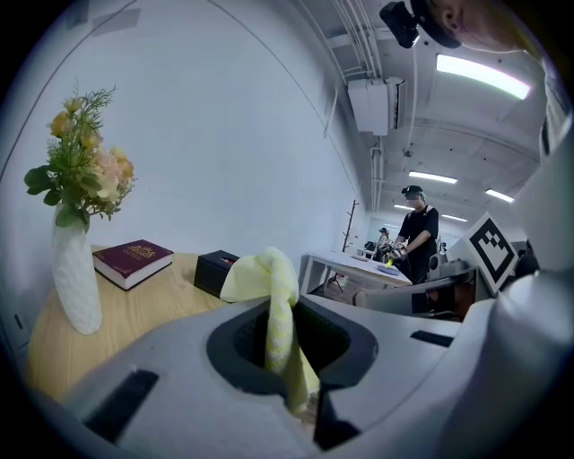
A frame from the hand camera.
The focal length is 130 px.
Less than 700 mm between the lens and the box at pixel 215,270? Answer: Yep.
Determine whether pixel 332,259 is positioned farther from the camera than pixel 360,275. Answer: Yep.
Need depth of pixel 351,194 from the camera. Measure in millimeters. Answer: Its depth is about 2645 mm.
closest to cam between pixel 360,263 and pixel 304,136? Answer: It's pixel 304,136.
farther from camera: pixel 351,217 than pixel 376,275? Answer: Yep.
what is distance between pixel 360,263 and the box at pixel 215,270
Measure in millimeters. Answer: About 1441 mm.
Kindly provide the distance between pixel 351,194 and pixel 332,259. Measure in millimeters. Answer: roughly 1952 mm
